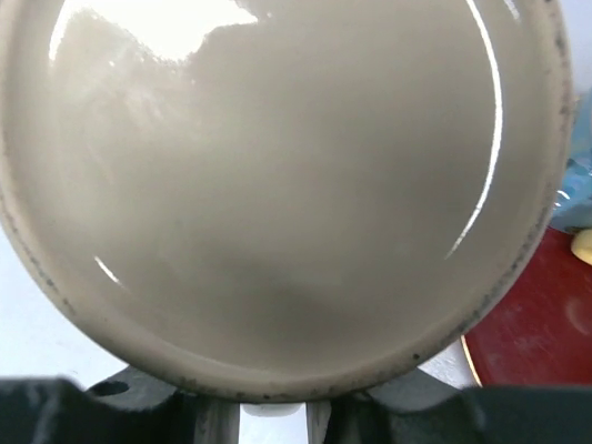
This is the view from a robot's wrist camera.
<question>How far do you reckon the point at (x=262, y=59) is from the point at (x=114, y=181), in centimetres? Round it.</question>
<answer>Close to 3 cm.</answer>
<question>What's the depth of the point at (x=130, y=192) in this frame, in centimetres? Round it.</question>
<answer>The camera is 8 cm from the point at (x=130, y=192).</answer>
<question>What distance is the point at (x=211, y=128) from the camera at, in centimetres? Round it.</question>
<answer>Somewhere near 8 cm.</answer>
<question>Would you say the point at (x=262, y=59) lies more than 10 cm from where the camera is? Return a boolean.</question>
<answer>False</answer>
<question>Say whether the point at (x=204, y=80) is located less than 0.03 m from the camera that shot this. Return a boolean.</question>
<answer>False</answer>
